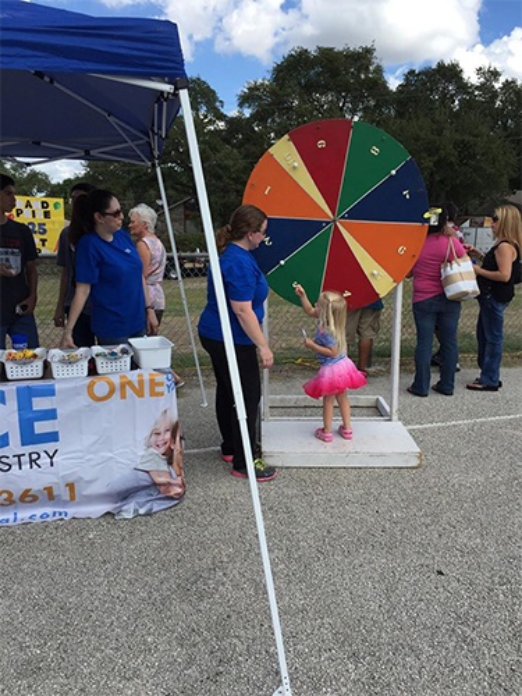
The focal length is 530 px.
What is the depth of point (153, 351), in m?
3.06
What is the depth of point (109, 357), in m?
2.99
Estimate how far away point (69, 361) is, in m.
2.90
